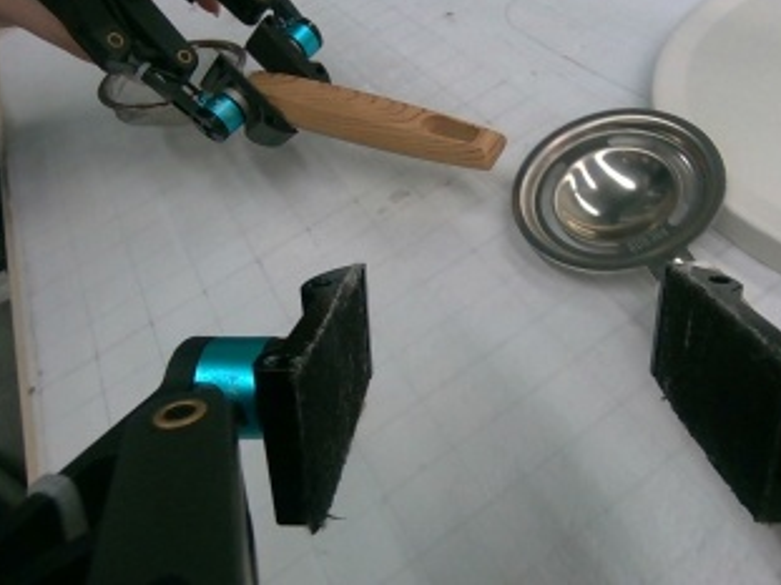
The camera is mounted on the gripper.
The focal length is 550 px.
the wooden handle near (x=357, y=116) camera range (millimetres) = 211
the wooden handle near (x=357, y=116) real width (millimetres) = 18
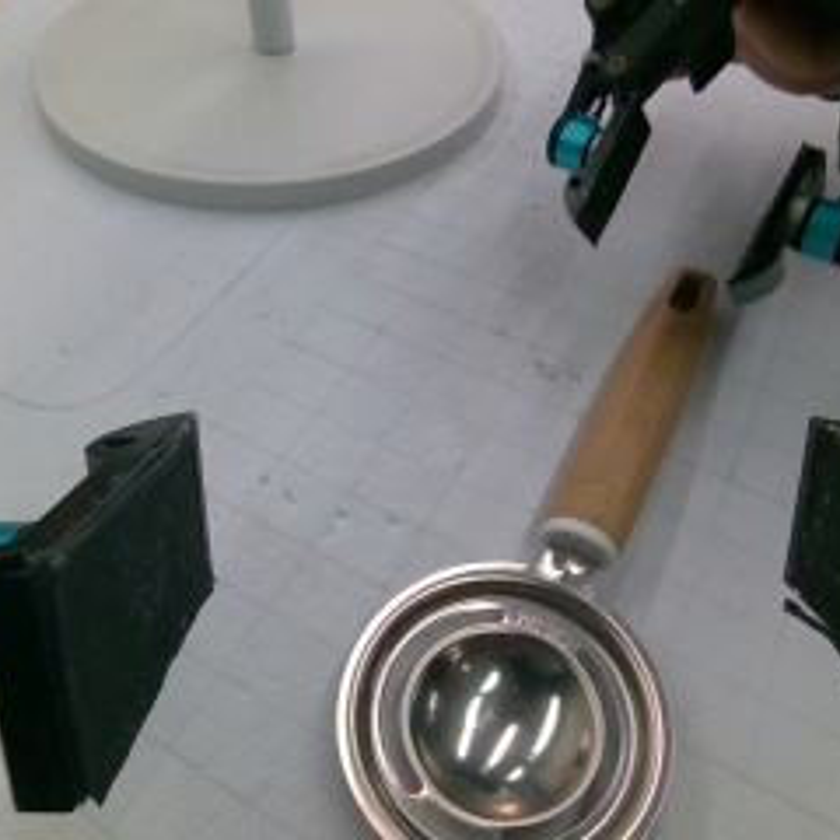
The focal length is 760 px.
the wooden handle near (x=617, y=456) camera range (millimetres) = 202
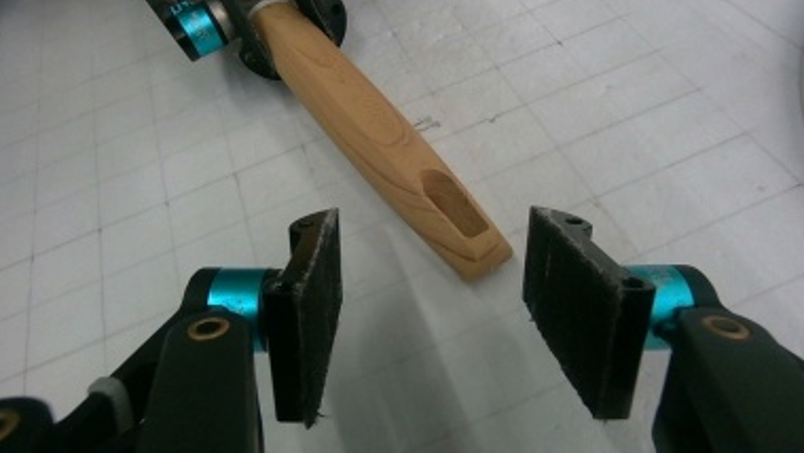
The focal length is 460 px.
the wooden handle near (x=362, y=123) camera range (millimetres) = 124
